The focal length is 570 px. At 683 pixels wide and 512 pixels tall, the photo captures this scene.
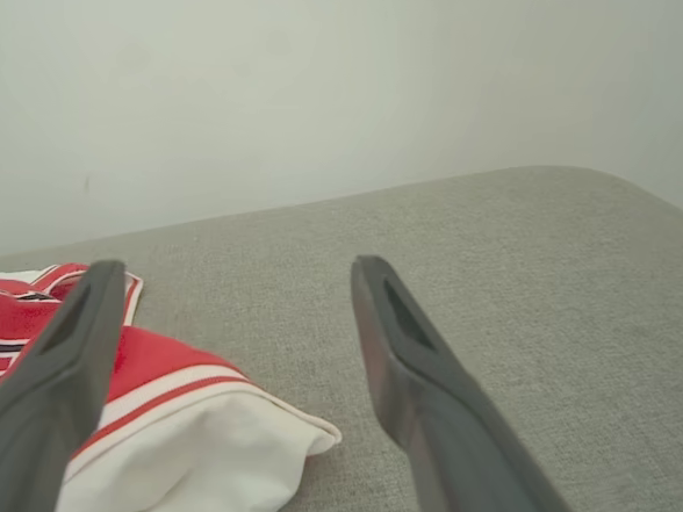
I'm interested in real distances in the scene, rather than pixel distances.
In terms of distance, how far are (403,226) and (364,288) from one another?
0.32 metres

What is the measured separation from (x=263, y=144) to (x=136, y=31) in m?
0.17

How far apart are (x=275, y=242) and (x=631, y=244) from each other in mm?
228

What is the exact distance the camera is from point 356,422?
0.817ft

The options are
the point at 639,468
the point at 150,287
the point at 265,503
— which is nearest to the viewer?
the point at 265,503

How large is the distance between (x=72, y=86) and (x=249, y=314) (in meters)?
0.36

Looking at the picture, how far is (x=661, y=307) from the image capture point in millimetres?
321

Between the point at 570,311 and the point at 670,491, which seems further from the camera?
the point at 570,311

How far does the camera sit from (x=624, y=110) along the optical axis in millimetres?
657

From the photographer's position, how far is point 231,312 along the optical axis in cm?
32.4

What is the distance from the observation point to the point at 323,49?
568 mm

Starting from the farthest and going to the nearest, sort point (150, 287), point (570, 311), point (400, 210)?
point (400, 210)
point (150, 287)
point (570, 311)

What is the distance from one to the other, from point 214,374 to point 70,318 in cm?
11.9

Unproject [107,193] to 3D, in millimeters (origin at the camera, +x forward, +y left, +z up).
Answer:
(585, 250, 68)

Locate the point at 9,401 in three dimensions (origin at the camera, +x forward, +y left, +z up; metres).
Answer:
(0.071, 0.044, -0.020)

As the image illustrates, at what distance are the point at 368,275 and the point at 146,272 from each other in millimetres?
305

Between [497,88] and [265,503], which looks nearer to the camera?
[265,503]

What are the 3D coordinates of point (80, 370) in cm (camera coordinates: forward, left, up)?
(8.0, 3.8, -1.7)

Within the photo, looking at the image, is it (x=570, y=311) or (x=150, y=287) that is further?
(x=150, y=287)

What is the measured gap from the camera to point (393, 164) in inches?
24.94

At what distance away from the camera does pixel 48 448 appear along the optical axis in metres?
0.07

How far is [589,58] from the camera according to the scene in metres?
0.62

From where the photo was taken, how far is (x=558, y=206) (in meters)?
0.44
